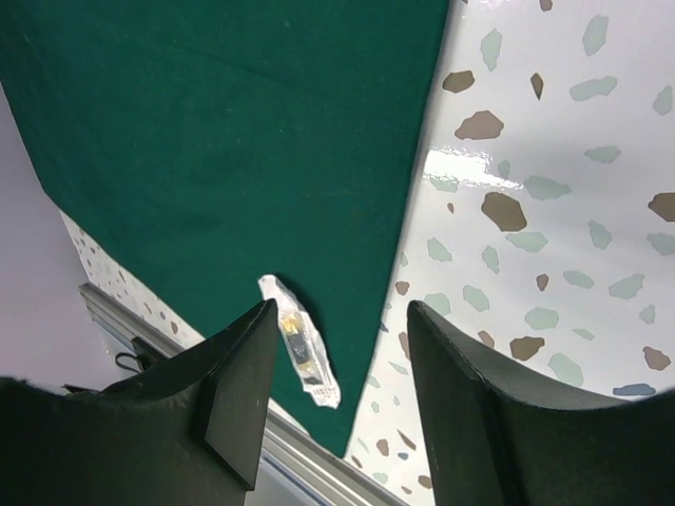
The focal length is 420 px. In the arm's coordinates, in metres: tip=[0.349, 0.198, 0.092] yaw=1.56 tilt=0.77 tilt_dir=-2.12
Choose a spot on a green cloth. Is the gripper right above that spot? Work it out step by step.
Green cloth: at (228, 141)
Spot straight below the gripper: (449, 233)
Error right in the image ≈ -0.164 m
Error up in the image ≈ 0.021 m
Image right, in the arm's axes = (cos(yaw), sin(yaw)) = (cos(1.56), sin(1.56)) = (0.011, 1.000)
Image up, in the arm's axes = (-sin(yaw), cos(yaw)) = (-1.000, 0.011)
Move = error right × image right + error up × image up = -0.164 × (0.011, 1.000) + 0.021 × (-1.000, 0.011) = (-0.023, -0.164) m
Goal = tip + move = (0.349, 0.198) + (-0.023, -0.164) = (0.326, 0.034) m
Length of the move = √((-0.023)² + (-0.164)²) = 0.166 m
Lined up (within 0.02 m)? 0.166 ≥ 0.02, so no
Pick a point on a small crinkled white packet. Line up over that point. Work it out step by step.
Small crinkled white packet: at (306, 347)
Spot straight below the gripper: (449, 233)
Error right in the image ≈ -0.101 m
Error up in the image ≈ -0.125 m
Image right, in the arm's axes = (cos(yaw), sin(yaw)) = (cos(1.56), sin(1.56)) = (0.011, 1.000)
Image up, in the arm's axes = (-sin(yaw), cos(yaw)) = (-1.000, 0.011)
Move = error right × image right + error up × image up = -0.101 × (0.011, 1.000) + (-0.125) × (-1.000, 0.011) = (0.124, -0.102) m
Goal = tip + move = (0.349, 0.198) + (0.124, -0.102) = (0.473, 0.096) m
Length of the move = √(0.124² + (-0.102)²) = 0.161 m
Lined up before moving (within 0.02 m)? 0.161 ≥ 0.02, so no
